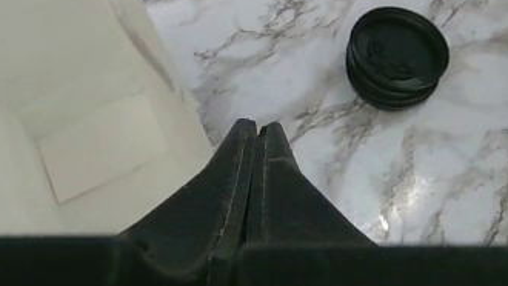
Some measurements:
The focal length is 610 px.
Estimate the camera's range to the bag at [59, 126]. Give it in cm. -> 55.8 cm, roughly.
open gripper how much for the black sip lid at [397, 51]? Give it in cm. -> Maybe 8.8 cm.
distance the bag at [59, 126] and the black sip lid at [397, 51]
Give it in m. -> My estimate is 0.323 m.
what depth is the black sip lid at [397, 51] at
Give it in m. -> 0.567 m or so.
